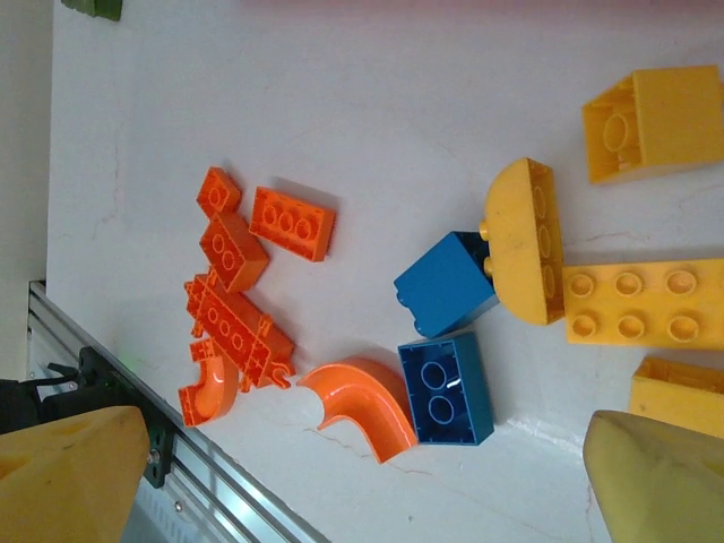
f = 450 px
**Question:** To wedge a folded napkin into the gap between the orange curve at pixel (x=360, y=390) and the yellow block at pixel (x=654, y=125), which side of the orange curve at pixel (x=360, y=390) should it go against, from the camera's view: right or left?
**Answer:** right

**Question:** If someone wrongly assumed the yellow block at pixel (x=654, y=125) and the orange curve at pixel (x=360, y=390) were equally far from the camera, would they overestimate or underestimate how big the orange curve at pixel (x=360, y=390) is compared with the yellow block at pixel (x=654, y=125)?
**Answer:** underestimate

**Question:** Rotate the picture so its left edge becomes the top. Is the orange curve at pixel (x=360, y=390) now below or above the yellow block at pixel (x=654, y=125)?
**Answer:** above

**Question:** With a gradient filter shading the upper part of the frame, which of the stray blue brick at pixel (x=448, y=396) or the yellow block at pixel (x=654, y=125) receives heavier shading?
**Answer:** the yellow block

